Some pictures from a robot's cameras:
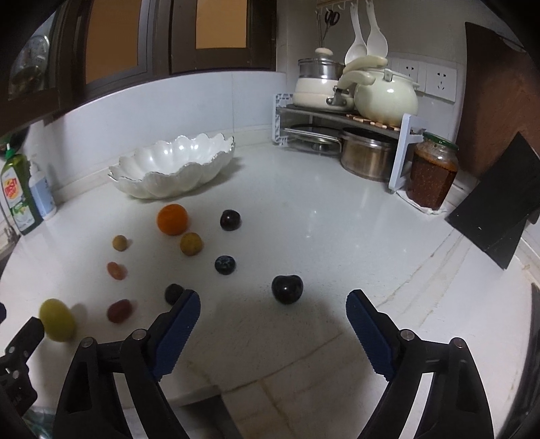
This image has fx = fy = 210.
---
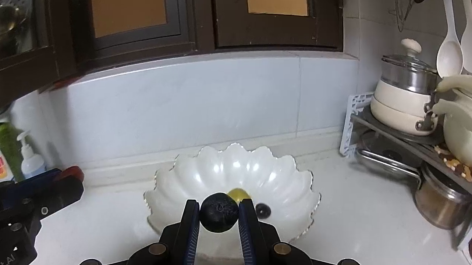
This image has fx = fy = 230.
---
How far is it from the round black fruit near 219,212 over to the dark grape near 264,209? 27.0 centimetres
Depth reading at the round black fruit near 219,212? 11.6 centimetres
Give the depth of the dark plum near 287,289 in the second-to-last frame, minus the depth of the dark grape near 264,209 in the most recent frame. -18.5 centimetres
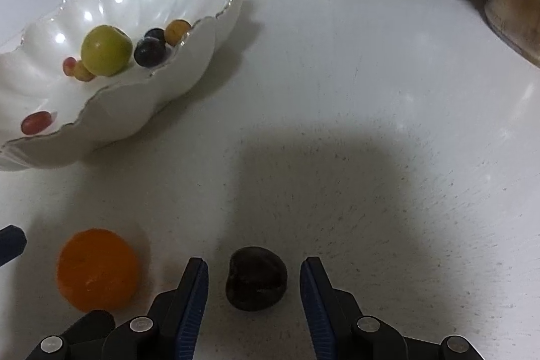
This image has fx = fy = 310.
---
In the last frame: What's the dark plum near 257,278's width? 2.5 centimetres
